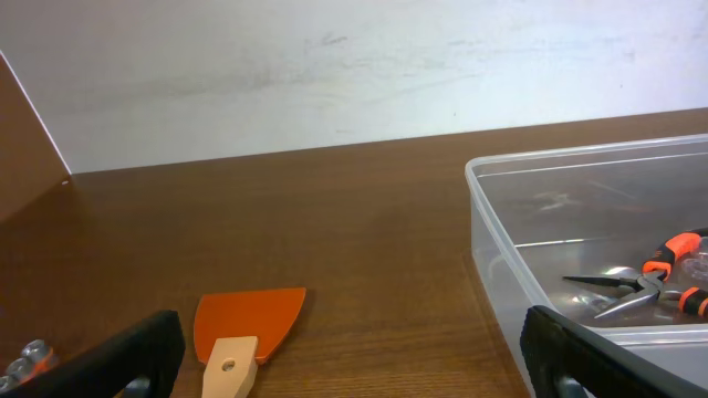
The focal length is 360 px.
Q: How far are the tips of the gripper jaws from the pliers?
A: 297 millimeters
